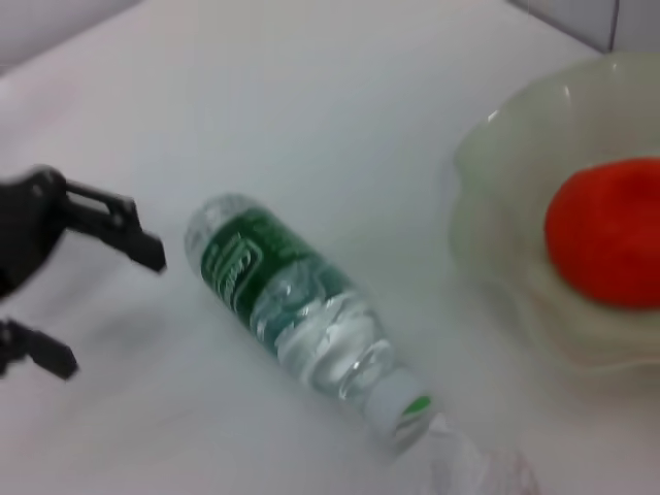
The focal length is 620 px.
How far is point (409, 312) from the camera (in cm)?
36.7
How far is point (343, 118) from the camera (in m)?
0.482
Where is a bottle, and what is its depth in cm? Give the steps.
Pixel: (296, 303)
Edge pixels: (274, 355), (351, 283)
Span in the image = sqrt((351 - 274)**2 + (355 - 283)**2) = 105 px
Actual span ~ 5.5 cm
Distance from the camera = focal length * actual span / span in the image = 620 * 5.5 / 105 = 32.5 cm
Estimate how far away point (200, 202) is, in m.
0.460
